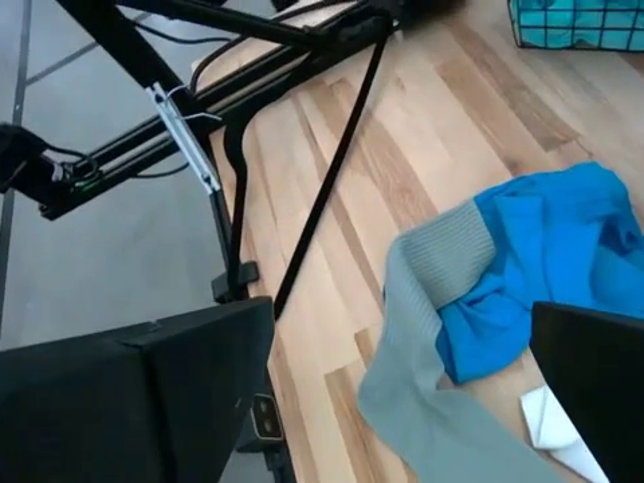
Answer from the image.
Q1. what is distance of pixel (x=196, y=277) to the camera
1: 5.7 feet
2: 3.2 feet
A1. 1

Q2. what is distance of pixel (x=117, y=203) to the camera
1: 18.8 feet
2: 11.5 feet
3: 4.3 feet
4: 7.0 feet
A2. 4

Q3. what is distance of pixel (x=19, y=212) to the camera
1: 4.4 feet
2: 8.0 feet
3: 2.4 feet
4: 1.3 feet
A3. 2

